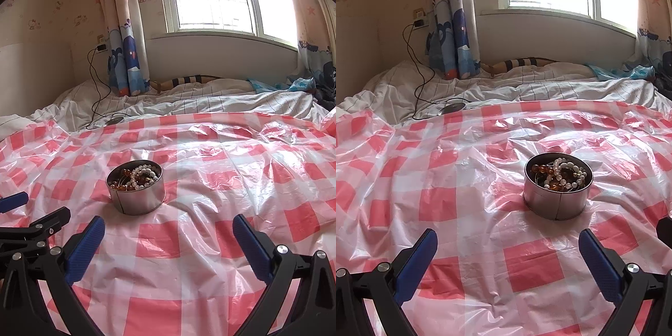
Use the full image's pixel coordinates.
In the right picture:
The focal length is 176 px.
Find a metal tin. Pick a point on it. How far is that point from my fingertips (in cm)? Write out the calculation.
Where the fingertips would meet: at (506, 227), depth ≈ 13.1 cm
Metal tin: at (557, 200), depth ≈ 20.6 cm
Ahead = object depth - fingertip depth = 20.6 - 13.1 = 7.5 cm
Right of the fingertips ≈ 6.2 cm
Down from the fingertips ≈ -1.1 cm
Straight-line distance = sqrt(ahead^2 + right^2 + down^2) = sqrt(7.5^2 + 6.2^2 + (-1.1)^2) = 9.8 cm
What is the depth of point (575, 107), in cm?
45.9
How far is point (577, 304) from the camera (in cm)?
13.9
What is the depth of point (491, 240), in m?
0.20
